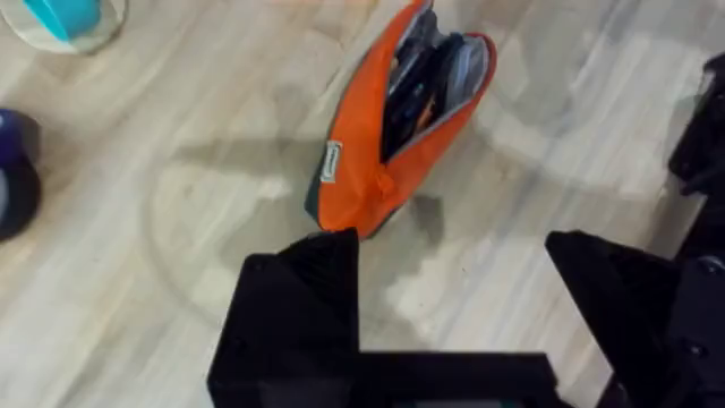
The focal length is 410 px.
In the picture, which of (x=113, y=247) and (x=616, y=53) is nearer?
(x=113, y=247)

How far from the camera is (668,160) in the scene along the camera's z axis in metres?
0.487

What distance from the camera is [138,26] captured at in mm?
382

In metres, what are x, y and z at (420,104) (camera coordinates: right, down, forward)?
(0.058, -0.097, 0.388)

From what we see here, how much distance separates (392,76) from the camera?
0.398 meters

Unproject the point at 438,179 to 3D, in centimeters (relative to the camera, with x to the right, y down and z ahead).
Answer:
(8.4, -3.0, 43.5)

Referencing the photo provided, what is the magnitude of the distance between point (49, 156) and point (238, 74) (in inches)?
7.22

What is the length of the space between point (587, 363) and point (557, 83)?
0.318m

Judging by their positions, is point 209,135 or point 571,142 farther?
point 571,142

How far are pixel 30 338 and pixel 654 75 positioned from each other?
27.59 inches

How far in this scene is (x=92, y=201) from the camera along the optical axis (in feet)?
1.229

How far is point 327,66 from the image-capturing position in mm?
413

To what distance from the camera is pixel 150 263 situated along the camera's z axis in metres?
0.383

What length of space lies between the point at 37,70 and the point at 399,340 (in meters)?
0.422

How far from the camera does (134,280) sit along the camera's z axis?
381 millimetres

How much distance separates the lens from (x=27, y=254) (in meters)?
0.365

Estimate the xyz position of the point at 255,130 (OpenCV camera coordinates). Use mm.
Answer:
(-101, -75, 401)

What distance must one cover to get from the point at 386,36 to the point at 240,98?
154 mm

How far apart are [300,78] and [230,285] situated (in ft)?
0.697

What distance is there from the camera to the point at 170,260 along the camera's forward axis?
1.268 feet

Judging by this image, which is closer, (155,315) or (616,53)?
(155,315)
